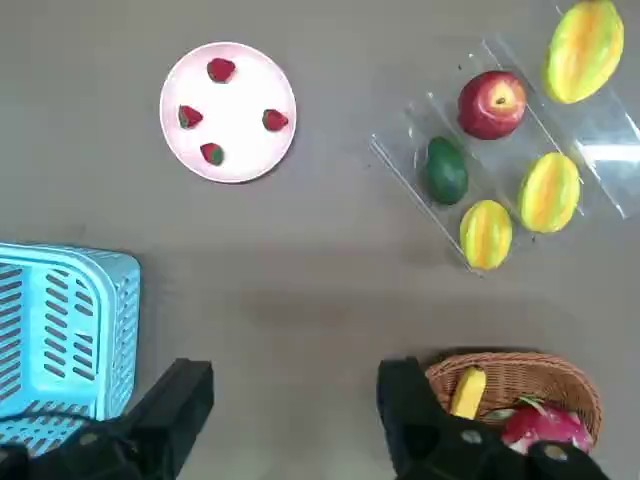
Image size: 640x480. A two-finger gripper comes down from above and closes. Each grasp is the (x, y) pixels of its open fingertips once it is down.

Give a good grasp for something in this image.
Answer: [[155, 118], [212, 114]]

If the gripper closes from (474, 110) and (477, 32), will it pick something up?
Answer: No

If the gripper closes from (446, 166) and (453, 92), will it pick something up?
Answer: No

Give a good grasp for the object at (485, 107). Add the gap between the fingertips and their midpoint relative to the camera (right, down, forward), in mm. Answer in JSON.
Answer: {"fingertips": [[477, 71], [497, 143]], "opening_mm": 90, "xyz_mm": [203, -168, 474]}

